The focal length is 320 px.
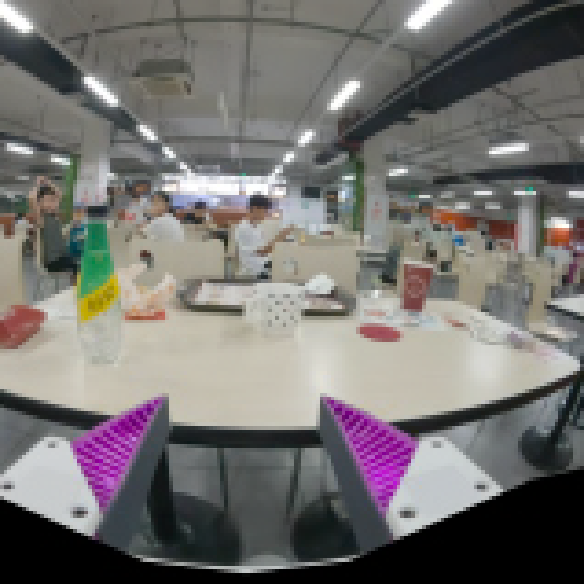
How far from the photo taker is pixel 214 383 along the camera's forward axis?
348 mm

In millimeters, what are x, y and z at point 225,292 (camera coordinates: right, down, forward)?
(-164, 0, 793)

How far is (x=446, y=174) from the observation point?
7199 mm

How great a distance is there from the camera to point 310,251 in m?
1.11

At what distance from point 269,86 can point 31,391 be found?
562.4 cm

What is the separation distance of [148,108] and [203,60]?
212.2cm

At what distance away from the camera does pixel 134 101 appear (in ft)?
15.15

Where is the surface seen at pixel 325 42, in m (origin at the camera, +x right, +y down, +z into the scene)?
(0.561, -3.192, 3.187)

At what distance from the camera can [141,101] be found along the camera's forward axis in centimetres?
478.4

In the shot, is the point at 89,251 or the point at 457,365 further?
the point at 457,365

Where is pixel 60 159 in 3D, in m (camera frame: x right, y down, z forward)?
(-5.272, -3.092, 5.533)

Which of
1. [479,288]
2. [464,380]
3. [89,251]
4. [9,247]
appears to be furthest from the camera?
[479,288]

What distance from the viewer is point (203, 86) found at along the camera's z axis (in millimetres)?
4520

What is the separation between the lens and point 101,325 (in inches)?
13.42

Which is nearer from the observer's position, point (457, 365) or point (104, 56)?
point (457, 365)

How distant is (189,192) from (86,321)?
7519 millimetres

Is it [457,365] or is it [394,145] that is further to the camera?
[394,145]

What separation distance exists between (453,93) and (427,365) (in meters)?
4.22

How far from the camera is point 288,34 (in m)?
3.06

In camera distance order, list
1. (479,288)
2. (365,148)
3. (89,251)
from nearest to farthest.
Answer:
(89,251)
(479,288)
(365,148)

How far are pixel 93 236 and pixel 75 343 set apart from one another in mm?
175

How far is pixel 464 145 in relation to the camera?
556.1 centimetres

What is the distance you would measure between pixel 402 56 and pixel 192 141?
17.245 ft
